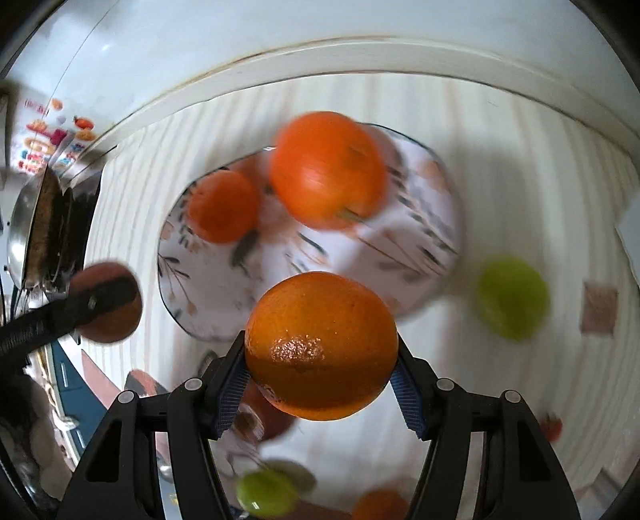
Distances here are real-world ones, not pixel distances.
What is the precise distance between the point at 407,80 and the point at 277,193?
8.02 inches

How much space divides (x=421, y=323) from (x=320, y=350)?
12.7 centimetres

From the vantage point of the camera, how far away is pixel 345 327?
0.255ft

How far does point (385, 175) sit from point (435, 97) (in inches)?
5.83

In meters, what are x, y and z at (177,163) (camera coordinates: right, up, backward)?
(-0.193, 0.149, -0.275)

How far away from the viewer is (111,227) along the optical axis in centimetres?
31.9

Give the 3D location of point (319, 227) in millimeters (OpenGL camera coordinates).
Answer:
(1, 28, -155)

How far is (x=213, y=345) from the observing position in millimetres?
227

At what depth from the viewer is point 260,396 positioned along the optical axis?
15.6cm

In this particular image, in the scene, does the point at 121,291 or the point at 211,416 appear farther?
the point at 121,291

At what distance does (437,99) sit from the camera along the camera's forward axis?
18.5cm

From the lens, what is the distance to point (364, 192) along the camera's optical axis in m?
0.133

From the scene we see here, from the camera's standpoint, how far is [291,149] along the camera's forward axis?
13.1cm

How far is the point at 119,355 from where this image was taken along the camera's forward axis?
28.5cm

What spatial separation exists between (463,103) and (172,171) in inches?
14.32

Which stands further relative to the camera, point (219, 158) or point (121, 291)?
point (219, 158)

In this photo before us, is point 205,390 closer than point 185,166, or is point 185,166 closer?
point 205,390

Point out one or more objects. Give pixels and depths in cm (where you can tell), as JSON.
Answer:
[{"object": "small red fruit", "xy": [552, 426]}, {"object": "brown label", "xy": [598, 306]}, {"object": "green apple", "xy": [512, 298], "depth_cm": 12.0}]
